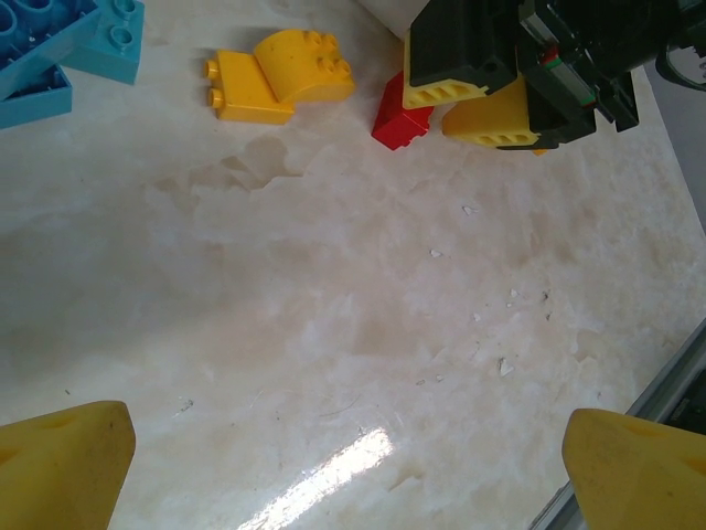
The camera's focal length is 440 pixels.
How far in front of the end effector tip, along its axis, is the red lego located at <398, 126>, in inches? 8.3 in
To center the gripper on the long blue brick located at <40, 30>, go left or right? Left
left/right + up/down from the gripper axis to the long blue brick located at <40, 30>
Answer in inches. 4.3 in left / 3.2 in up
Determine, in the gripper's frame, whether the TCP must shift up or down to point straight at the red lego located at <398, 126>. Up
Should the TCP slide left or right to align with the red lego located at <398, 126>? Right
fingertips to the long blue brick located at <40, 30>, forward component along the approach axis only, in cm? 10.1 cm
